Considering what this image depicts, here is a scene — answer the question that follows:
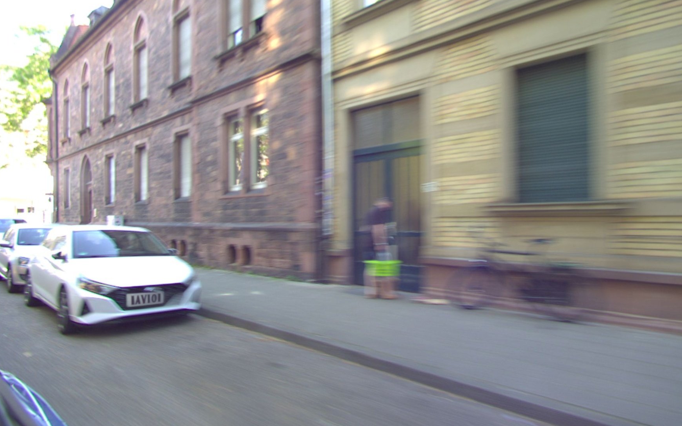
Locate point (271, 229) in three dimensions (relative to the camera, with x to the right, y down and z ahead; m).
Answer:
(-1.56, 0.35, 8.74)

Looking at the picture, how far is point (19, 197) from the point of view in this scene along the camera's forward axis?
114 feet

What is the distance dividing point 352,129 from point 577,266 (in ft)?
15.5

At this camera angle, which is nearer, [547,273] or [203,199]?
[547,273]

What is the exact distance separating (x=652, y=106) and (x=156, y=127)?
13.4 meters

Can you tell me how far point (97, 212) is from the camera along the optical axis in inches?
692

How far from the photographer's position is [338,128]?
7.77 m

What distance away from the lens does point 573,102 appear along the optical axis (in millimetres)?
5111

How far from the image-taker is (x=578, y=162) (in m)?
5.15

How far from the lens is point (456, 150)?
6.09 meters

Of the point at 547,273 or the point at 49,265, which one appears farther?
the point at 49,265

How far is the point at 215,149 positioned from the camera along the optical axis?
1046cm

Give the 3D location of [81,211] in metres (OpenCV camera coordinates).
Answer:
(-12.81, -0.09, 19.34)

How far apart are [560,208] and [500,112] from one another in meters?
1.59

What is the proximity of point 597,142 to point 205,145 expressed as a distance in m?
9.21

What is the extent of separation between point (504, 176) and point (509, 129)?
66 centimetres

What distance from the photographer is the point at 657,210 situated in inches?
175

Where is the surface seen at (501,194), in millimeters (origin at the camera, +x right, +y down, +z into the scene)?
(2326, -263, 5630)

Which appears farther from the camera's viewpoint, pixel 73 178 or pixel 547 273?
pixel 73 178

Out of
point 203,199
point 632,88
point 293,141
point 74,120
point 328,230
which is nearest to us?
point 632,88

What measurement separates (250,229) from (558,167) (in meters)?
6.60

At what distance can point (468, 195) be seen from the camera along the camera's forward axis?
5974mm

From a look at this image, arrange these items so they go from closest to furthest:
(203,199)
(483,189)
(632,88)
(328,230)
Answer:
(632,88) < (483,189) < (328,230) < (203,199)
